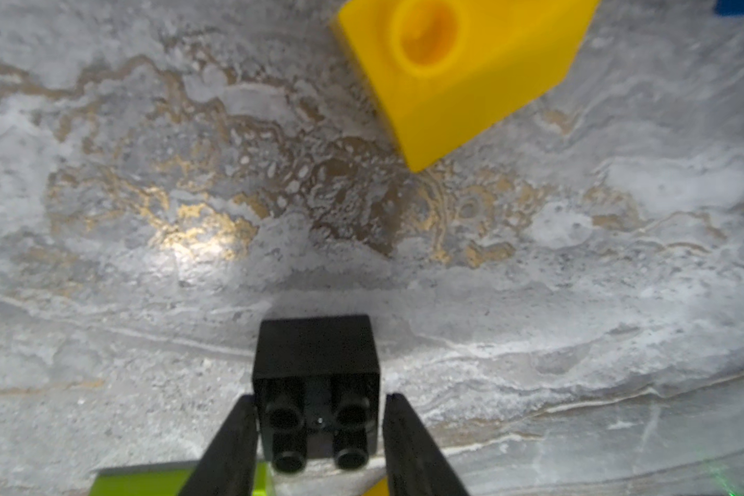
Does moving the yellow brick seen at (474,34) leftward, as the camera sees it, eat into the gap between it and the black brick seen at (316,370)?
yes
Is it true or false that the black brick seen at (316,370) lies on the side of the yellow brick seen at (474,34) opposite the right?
true
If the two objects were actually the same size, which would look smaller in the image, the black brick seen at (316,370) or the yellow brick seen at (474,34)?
the black brick
